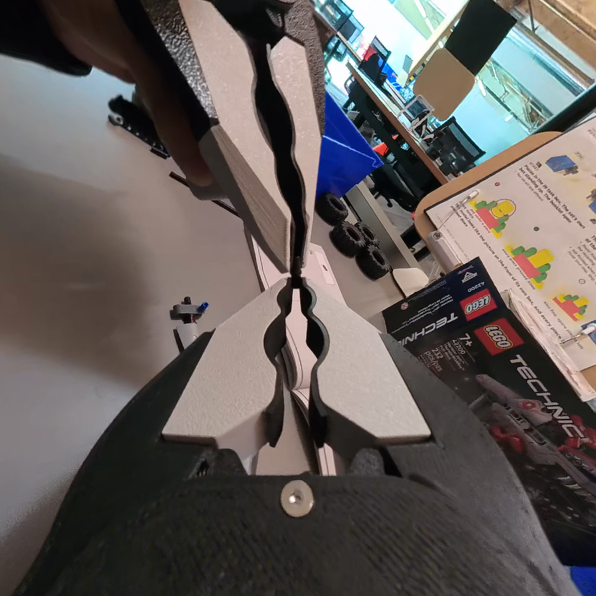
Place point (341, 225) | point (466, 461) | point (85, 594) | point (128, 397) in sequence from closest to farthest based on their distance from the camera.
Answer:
point (85, 594) < point (466, 461) < point (128, 397) < point (341, 225)

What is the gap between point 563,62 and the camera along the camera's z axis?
192.05 inches

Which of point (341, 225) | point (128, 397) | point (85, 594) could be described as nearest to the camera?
point (85, 594)

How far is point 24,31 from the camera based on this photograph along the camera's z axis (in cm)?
13.3

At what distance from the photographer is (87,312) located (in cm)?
17.3

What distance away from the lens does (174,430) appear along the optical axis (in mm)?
64

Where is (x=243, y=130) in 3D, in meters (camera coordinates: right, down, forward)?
(-0.021, -0.065, 0.109)

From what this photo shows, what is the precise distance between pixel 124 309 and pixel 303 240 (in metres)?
0.14

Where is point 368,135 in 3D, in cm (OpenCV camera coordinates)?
(63.4, -146.4, 255.4)

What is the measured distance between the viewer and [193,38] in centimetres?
9.7

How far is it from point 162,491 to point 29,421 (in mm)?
136

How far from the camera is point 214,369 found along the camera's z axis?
80 millimetres

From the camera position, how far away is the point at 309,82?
0.14 m

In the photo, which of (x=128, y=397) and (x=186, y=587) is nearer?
(x=186, y=587)

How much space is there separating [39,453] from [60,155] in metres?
0.22

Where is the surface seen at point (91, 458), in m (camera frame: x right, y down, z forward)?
(-0.046, 0.036, 0.061)

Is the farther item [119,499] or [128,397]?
[128,397]

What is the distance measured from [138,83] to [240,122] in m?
0.05

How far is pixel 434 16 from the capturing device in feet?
16.66

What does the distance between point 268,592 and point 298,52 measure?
181 mm

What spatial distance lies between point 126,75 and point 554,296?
48.8cm

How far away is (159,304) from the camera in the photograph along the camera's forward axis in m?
0.21
